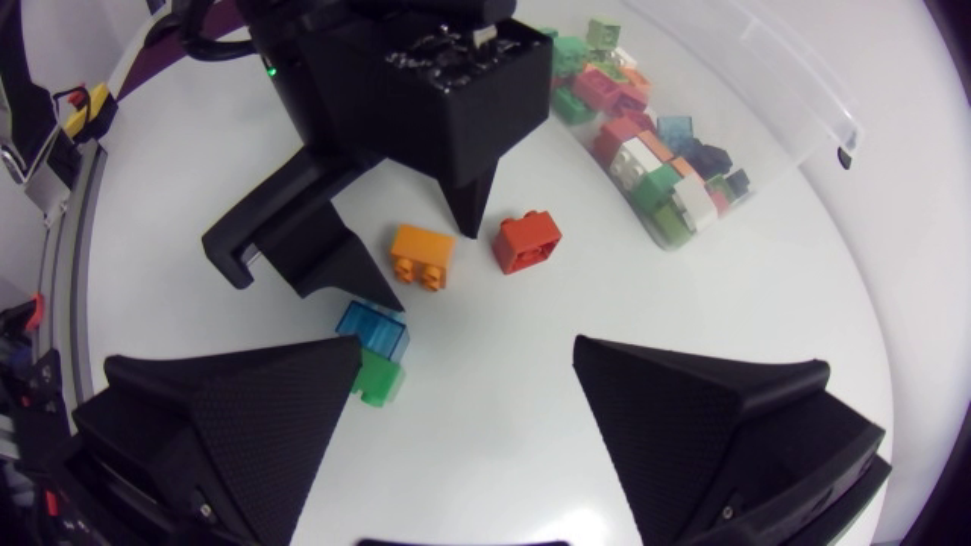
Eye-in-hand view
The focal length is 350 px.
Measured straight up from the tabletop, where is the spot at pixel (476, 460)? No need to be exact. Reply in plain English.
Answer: It's 0 centimeters up.
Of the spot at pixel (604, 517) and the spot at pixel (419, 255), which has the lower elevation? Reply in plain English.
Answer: The spot at pixel (604, 517) is lower.
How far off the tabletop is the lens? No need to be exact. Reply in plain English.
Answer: The camera is at 19 centimeters.
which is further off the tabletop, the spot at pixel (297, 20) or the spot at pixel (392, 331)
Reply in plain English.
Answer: The spot at pixel (297, 20) is higher.
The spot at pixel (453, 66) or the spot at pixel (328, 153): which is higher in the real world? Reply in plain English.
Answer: The spot at pixel (453, 66) is higher.
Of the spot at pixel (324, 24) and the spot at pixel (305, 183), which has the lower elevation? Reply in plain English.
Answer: The spot at pixel (305, 183) is lower.
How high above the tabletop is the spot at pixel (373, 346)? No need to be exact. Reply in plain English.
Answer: It's 3 centimeters up.
